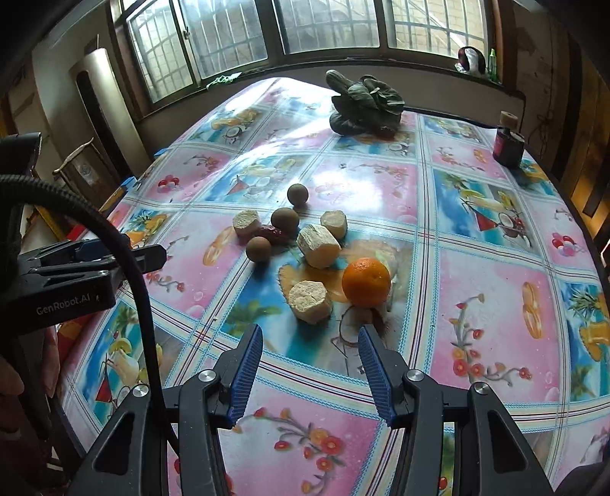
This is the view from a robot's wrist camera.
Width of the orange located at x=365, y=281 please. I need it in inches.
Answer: Looks like 1.3 inches.
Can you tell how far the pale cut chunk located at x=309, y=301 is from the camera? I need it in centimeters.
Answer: The depth is 15.4 centimeters.
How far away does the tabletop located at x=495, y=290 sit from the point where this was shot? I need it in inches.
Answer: Roughly 5.8 inches.
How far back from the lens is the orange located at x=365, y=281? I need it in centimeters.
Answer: Somewhere near 14.7 centimeters.
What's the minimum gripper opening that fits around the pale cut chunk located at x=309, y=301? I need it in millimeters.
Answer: I'd estimate 26 millimeters.
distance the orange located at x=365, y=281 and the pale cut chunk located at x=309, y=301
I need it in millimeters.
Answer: That's roughly 39 millimeters.
